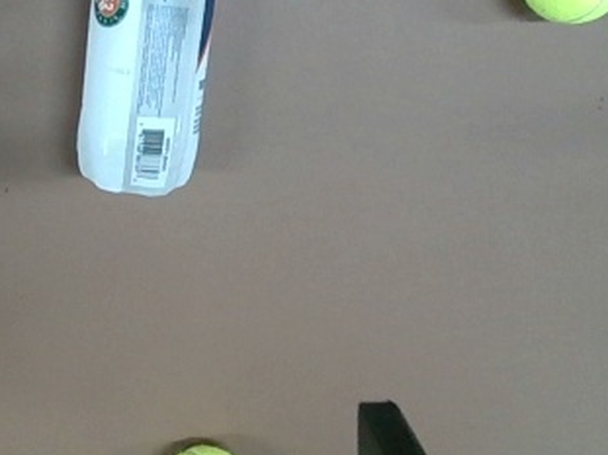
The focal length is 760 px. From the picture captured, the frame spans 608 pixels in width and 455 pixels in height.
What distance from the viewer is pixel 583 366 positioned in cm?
68.4

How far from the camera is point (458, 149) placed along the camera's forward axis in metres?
0.573

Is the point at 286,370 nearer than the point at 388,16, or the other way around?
the point at 388,16

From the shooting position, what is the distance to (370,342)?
620mm

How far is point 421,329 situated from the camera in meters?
0.627

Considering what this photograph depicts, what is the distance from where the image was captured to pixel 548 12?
1.661ft

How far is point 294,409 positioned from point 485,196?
0.734ft

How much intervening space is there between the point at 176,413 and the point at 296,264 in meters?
0.151

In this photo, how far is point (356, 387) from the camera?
0.634 meters

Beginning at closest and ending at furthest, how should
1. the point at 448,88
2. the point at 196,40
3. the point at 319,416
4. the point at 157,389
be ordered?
the point at 196,40, the point at 448,88, the point at 157,389, the point at 319,416

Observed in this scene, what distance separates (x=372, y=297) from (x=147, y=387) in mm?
185

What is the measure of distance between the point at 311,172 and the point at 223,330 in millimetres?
139

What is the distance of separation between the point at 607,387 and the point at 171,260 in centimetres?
39.5

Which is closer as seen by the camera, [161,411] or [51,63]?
[51,63]

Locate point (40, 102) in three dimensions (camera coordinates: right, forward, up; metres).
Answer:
(-0.174, 0.476, 0.082)

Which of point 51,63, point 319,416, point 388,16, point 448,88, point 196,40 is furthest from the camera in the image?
point 319,416

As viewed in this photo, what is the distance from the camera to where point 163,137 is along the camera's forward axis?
44.1 cm

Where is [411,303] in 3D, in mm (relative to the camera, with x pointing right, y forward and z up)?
(81, 616, -57)

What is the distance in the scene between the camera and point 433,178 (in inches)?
22.71

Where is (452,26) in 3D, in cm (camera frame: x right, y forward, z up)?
(10.2, 53.3, 14.0)

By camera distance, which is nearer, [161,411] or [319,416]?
[161,411]

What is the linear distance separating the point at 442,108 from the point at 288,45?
0.409 feet

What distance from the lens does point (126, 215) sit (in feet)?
1.720
